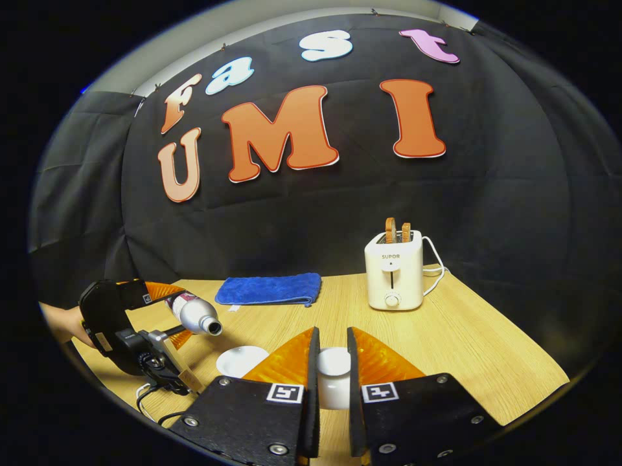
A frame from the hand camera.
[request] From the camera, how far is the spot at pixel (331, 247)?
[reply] 24.6 in
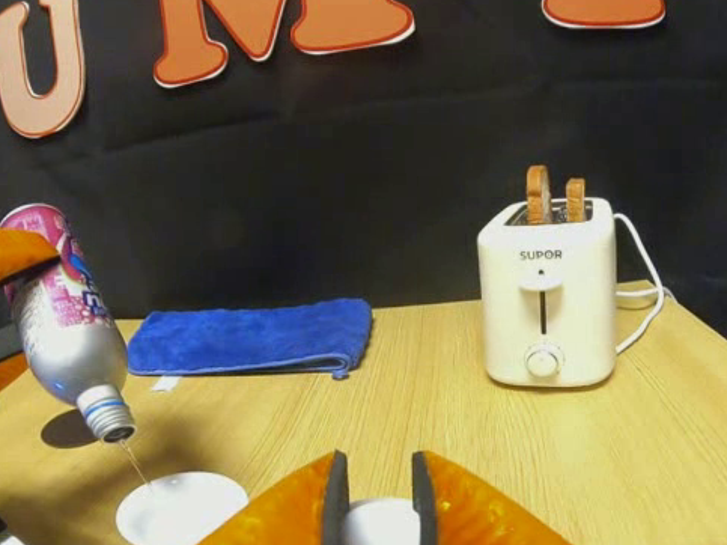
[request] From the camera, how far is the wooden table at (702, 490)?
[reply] 8.5 in
